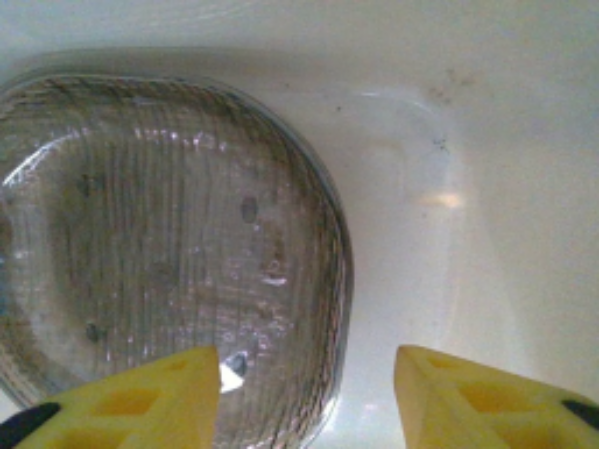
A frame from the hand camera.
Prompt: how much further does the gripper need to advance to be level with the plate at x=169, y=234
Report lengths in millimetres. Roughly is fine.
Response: 59 millimetres

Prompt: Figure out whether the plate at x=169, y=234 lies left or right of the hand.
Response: left

